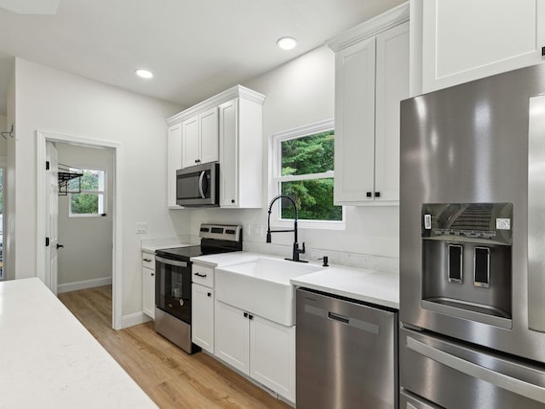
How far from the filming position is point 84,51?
2.73m

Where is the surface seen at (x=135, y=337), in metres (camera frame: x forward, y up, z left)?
(3.31, -1.46, 1.50)

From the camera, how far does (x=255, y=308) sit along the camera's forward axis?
2.15m

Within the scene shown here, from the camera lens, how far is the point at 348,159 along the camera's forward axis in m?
2.00

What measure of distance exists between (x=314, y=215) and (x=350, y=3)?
1651 mm

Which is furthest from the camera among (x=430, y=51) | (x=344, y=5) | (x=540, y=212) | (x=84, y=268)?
(x=84, y=268)

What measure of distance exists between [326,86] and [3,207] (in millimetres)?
5226

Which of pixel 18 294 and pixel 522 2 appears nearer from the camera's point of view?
pixel 522 2

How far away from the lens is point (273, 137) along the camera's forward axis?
3.07 metres

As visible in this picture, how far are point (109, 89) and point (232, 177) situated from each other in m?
1.88

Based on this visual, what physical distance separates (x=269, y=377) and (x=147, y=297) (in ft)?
7.06

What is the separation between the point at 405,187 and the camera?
51.1 inches

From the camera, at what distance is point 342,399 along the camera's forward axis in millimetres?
1587

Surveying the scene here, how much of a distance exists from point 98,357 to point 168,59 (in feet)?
9.00

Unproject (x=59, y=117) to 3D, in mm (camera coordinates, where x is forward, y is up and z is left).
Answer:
(3121, 897, 2185)

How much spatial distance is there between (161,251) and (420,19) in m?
3.02

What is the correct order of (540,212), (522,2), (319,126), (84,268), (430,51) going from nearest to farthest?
(540,212), (522,2), (430,51), (319,126), (84,268)

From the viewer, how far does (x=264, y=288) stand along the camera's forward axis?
207 centimetres

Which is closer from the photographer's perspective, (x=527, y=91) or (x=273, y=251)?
(x=527, y=91)

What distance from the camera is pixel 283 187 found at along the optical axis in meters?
3.03

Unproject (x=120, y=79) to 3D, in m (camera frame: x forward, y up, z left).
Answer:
(3.32, 1.37, 1.67)

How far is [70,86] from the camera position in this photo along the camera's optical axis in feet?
10.5

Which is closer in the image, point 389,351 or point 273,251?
point 389,351
